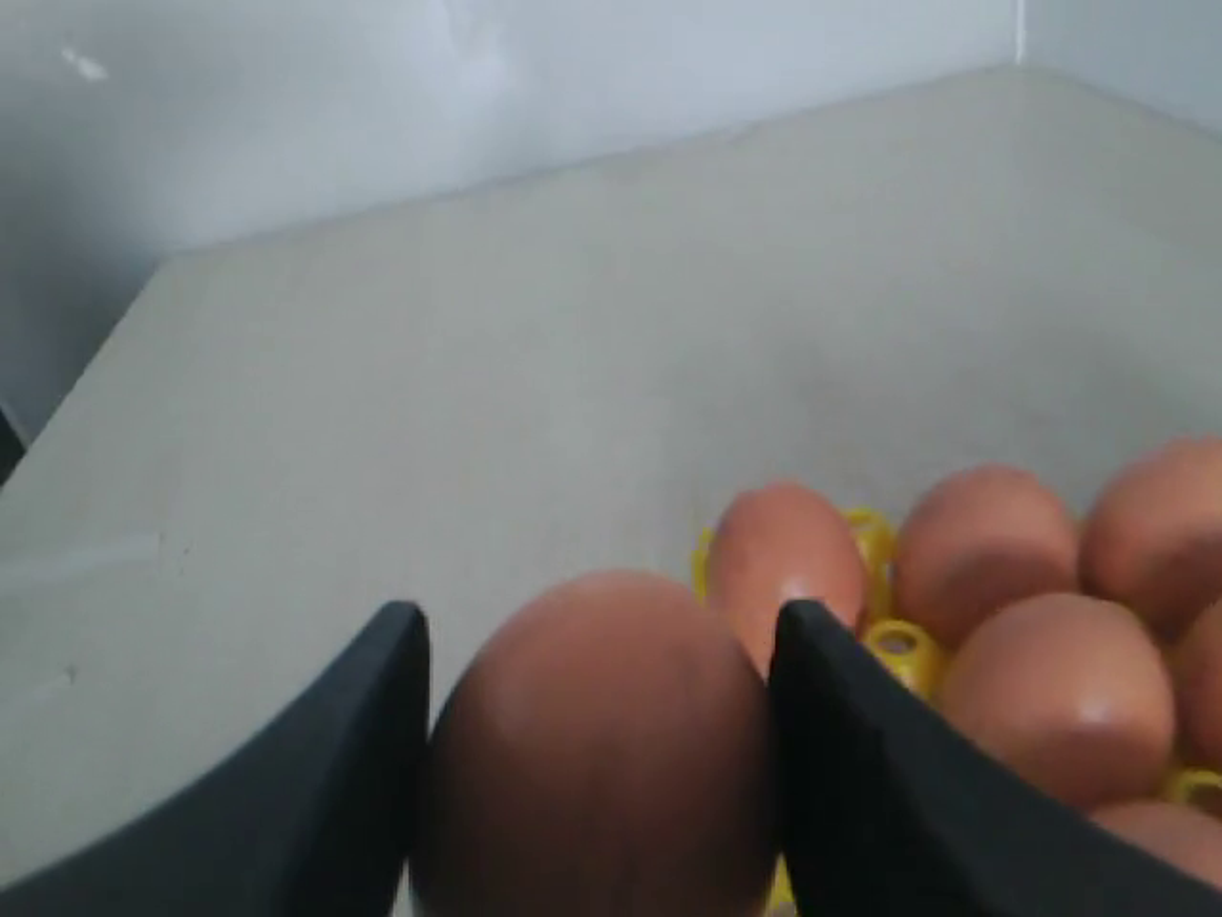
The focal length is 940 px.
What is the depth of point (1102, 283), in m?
0.468
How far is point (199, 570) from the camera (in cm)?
37.7
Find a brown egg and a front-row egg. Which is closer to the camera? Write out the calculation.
Brown egg: pixel (600, 768), depth ≈ 9.3 cm
Front-row egg: pixel (1190, 831), depth ≈ 15.7 cm
Depths: 9.3 < 15.7
Closer to the camera: brown egg
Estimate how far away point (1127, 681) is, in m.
0.187
